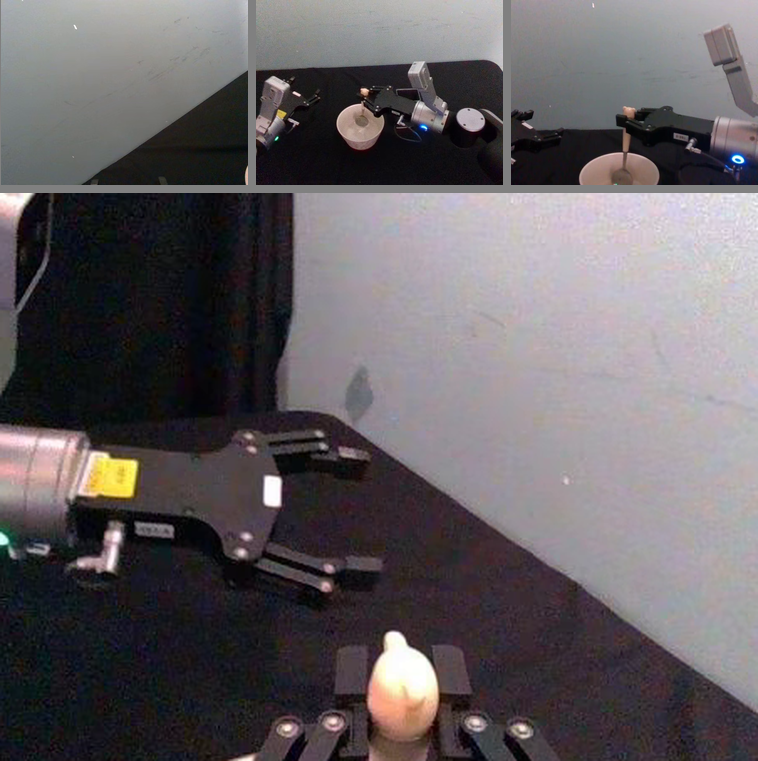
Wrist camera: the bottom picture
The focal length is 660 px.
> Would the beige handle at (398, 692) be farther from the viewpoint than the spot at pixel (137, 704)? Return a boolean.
false
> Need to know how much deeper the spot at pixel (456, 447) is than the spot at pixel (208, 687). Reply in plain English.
Roughly 26.0 cm.
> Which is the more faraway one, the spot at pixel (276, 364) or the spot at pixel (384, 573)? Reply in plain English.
The spot at pixel (276, 364) is farther.
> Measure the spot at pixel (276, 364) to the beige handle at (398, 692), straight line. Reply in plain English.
Around 87.4 cm.
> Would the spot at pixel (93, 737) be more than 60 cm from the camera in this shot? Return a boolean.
false
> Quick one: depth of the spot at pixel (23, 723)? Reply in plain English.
That's 35.7 cm.
